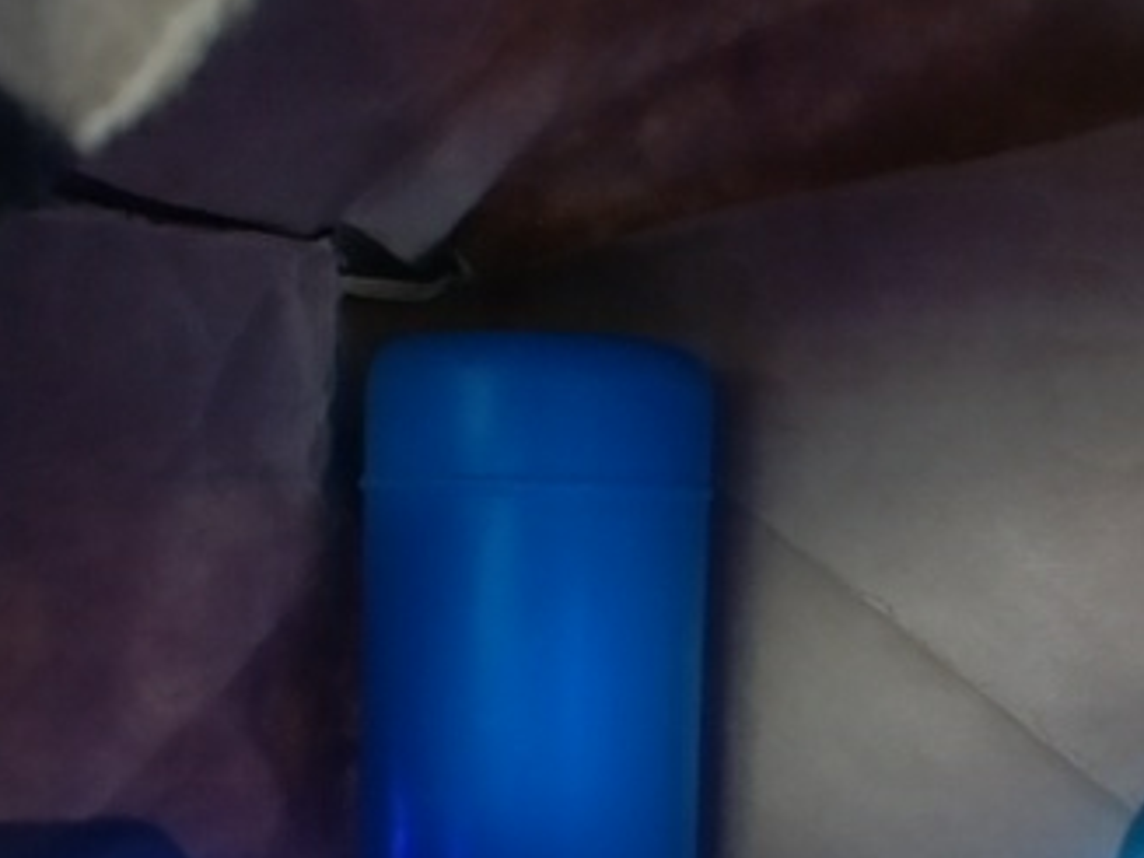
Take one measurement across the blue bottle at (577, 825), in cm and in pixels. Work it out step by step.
Real span ≈ 3.1 cm
Endpoints: (363, 818), (695, 829)
Apparent span = √((695 − 363)² + (829 − 818)²) = 332 px
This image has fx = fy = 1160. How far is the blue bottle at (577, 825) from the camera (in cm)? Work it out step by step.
Depth = focal length × real span ÷ apparent span = 1160 × 3.1 ÷ 332 = 10.8 cm
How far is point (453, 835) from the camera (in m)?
0.10
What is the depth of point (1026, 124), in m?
0.11
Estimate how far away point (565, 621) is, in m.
0.10
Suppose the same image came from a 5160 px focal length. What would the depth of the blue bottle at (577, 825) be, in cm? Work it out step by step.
Depth = focal length × real span ÷ apparent span = 5160 × 3.1 ÷ 332 = 48.2 cm
